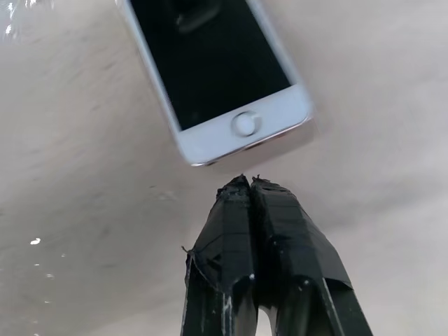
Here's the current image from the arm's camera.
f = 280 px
Side to side, the width of the round home button is about 1.2 cm.
